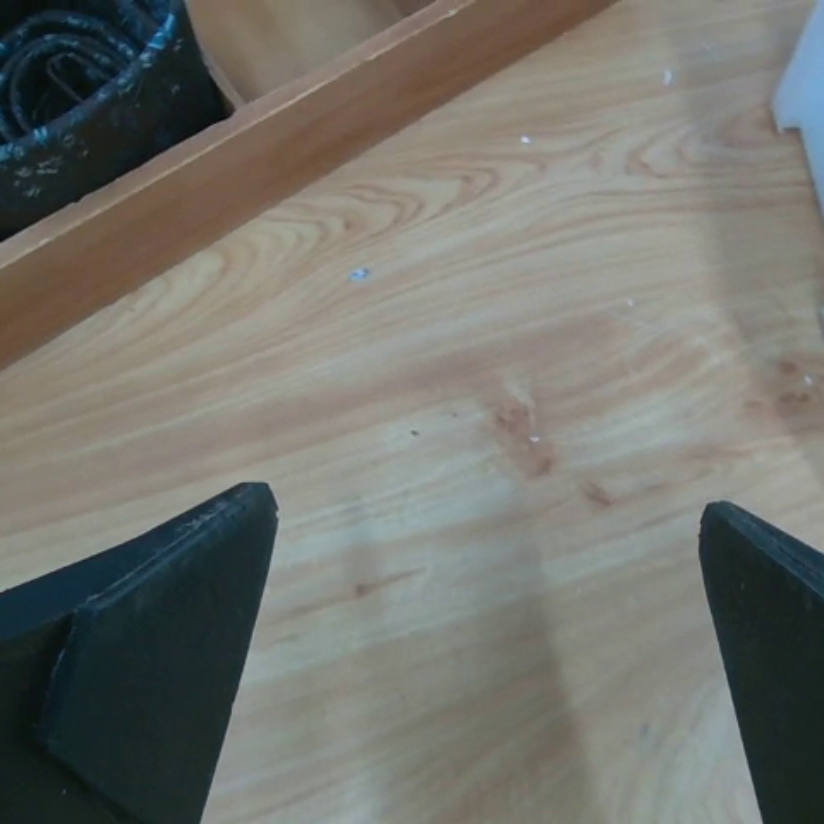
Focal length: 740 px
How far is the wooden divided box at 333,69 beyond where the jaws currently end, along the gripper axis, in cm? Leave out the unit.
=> 14.8
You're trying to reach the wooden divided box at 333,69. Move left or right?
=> left
